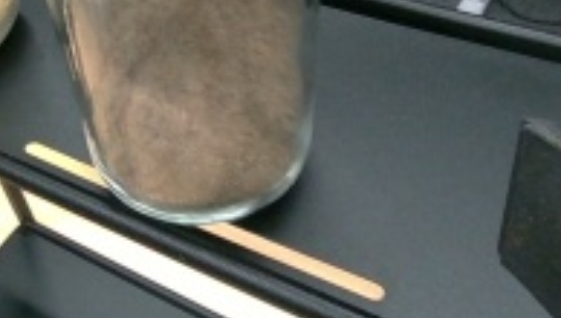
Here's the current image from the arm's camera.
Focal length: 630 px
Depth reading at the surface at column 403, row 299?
around 0.149 metres
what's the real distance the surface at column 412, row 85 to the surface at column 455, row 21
around 0.033 metres
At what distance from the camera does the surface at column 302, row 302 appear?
around 0.142 metres
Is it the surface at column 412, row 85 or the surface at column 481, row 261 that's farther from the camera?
the surface at column 412, row 85
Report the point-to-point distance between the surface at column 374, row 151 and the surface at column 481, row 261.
around 0.040 metres
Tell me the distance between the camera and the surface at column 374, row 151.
around 0.180 metres
